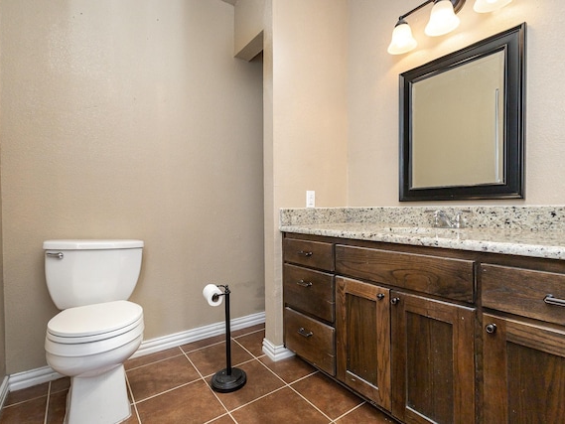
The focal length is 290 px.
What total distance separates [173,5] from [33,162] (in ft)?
4.38

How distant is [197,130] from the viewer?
2.06 metres

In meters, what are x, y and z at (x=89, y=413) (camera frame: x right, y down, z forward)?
(-0.83, 0.87, 1.25)

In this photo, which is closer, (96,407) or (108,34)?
(96,407)

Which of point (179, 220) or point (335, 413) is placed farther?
point (179, 220)

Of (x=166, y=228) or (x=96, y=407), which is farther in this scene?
(x=166, y=228)

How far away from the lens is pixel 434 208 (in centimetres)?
158

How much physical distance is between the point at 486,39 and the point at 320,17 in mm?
1057

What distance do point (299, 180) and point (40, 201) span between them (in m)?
1.47

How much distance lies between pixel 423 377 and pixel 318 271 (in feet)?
2.15

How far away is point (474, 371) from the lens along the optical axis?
92 cm

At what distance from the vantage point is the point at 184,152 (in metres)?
2.02

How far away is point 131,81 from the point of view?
71.7 inches

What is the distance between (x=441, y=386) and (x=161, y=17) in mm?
2518

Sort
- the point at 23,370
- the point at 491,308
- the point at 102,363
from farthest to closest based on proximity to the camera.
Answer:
the point at 23,370
the point at 102,363
the point at 491,308

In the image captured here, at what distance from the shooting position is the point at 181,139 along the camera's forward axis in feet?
6.57

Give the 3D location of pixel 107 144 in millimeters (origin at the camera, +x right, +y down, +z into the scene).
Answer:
(-1058, -409, 1759)

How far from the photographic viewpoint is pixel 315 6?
1.92 meters

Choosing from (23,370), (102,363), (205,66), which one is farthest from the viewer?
(205,66)

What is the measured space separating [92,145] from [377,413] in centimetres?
208

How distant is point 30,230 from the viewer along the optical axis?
1.58m

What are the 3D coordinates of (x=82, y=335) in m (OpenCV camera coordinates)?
(-0.79, 0.49, 1.15)

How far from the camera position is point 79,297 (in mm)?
1513
